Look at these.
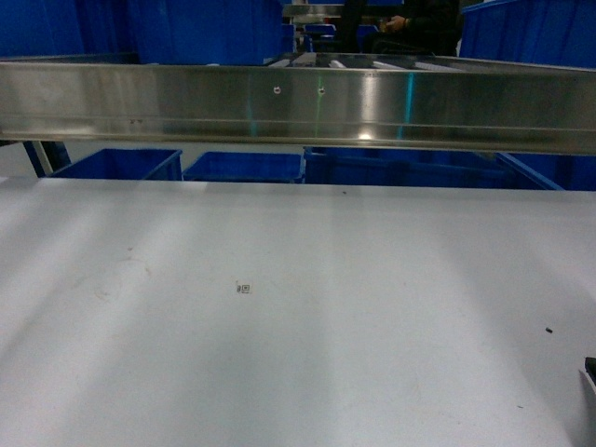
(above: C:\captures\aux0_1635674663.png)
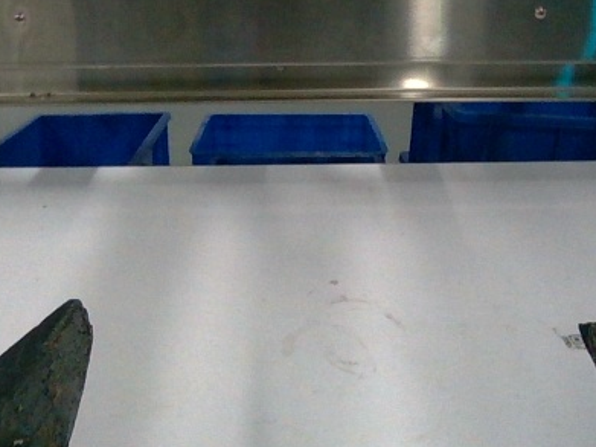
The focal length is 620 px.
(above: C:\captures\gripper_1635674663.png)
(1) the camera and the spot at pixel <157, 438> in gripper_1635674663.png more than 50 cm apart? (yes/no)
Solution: No.
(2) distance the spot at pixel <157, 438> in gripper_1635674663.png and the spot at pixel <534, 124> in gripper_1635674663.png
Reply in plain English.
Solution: Straight line: 70.1 cm.
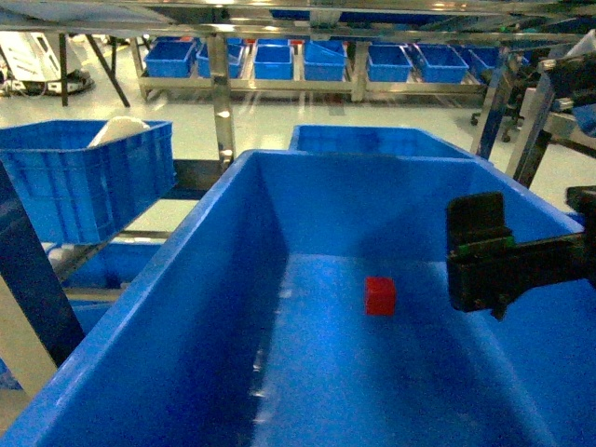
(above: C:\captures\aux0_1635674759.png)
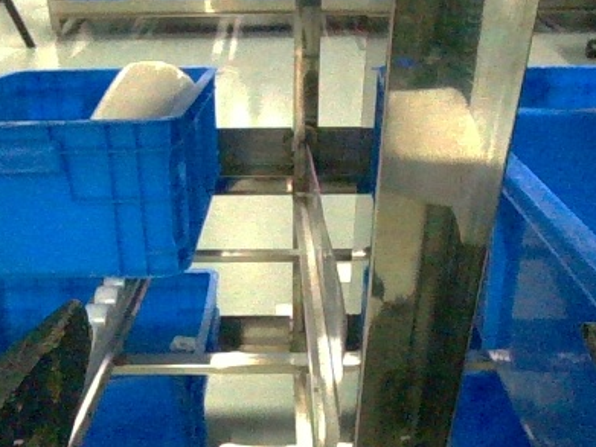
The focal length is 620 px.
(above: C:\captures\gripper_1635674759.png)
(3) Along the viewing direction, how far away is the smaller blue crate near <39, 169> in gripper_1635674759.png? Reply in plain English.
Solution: Roughly 56.7 cm from the viewpoint.
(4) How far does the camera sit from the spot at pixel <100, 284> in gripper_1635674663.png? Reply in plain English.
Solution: Looks like 44.1 cm.
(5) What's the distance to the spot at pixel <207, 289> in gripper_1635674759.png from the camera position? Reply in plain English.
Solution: 118.3 cm from the camera.
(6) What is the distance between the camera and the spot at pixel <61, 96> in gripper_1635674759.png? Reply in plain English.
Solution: 94.3 cm from the camera.
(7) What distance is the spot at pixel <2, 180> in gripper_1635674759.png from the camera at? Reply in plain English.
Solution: I'd estimate 57.3 cm.
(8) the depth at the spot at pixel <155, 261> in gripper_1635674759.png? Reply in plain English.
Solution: Around 61.5 cm.
